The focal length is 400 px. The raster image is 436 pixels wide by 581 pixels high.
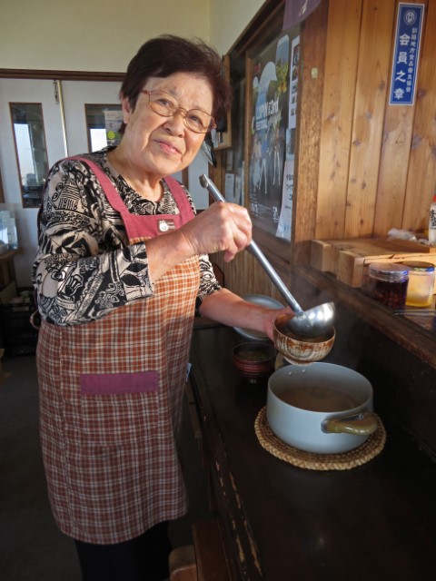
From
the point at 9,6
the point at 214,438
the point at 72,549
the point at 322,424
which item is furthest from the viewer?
the point at 9,6

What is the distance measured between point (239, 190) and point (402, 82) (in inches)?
52.4

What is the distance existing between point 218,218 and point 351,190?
2.55ft

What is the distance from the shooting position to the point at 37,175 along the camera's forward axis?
3.69 meters

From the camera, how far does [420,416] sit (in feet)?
3.13

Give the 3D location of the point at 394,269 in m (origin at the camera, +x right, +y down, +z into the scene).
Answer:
(0.45, -0.05, 1.02)

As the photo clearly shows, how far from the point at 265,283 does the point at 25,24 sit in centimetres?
291

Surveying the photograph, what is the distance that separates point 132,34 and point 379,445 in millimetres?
3587

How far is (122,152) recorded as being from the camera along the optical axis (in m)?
1.09

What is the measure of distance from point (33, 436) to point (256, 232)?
1.81 m

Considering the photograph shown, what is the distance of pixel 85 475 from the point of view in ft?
3.67

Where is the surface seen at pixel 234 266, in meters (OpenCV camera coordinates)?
(0.12, -0.17, 2.82)

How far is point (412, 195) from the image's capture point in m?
1.41

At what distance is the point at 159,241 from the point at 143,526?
90 centimetres

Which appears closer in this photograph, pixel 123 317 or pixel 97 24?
pixel 123 317

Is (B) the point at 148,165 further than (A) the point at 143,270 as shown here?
Yes

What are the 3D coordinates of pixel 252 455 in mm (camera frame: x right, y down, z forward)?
(78, 368, 895)

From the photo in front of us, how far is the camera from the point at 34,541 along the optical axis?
178cm

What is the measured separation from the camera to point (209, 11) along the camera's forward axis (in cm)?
327

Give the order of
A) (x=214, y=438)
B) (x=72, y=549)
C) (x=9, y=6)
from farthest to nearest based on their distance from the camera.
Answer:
(x=9, y=6)
(x=72, y=549)
(x=214, y=438)

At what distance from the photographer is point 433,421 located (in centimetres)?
91

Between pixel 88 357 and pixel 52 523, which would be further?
pixel 52 523

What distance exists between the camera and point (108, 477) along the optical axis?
3.71ft
